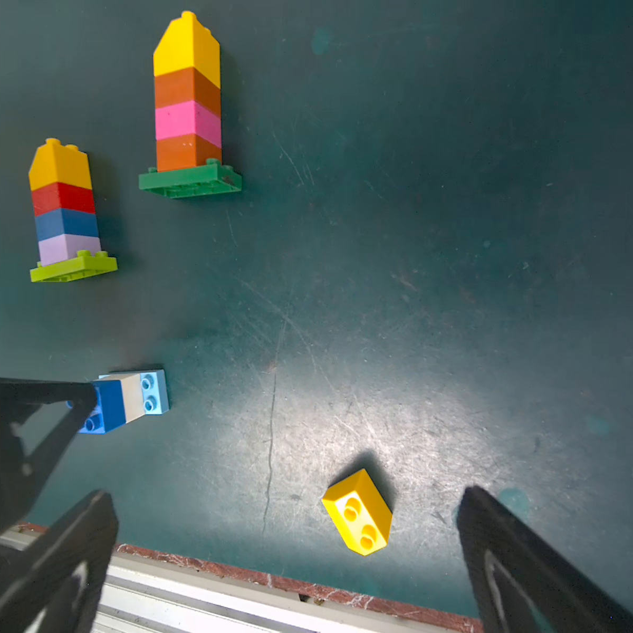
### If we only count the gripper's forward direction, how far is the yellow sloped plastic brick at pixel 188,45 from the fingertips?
209 mm

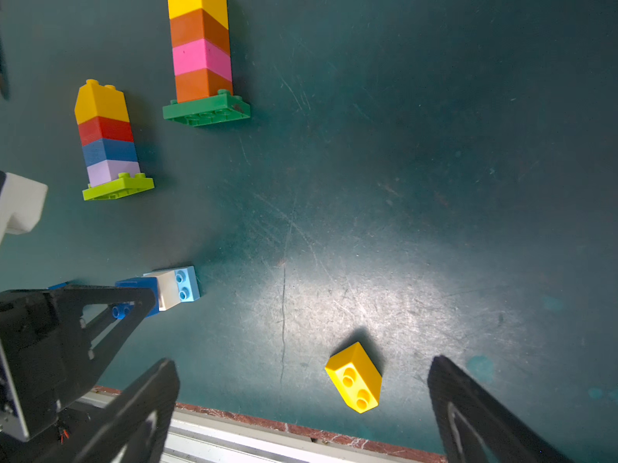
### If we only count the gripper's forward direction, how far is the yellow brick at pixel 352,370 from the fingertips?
61 mm

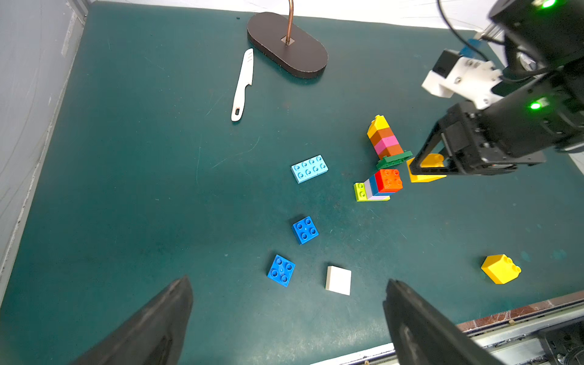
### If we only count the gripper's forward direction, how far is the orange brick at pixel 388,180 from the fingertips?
228 mm

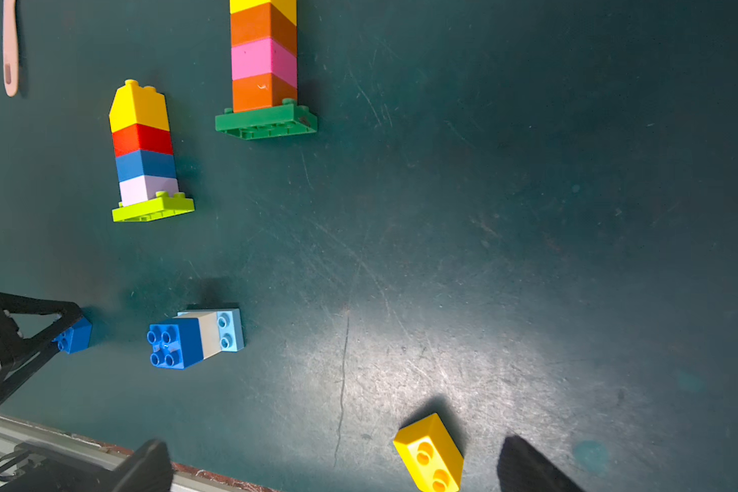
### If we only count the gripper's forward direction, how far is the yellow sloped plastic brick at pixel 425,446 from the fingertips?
73 mm

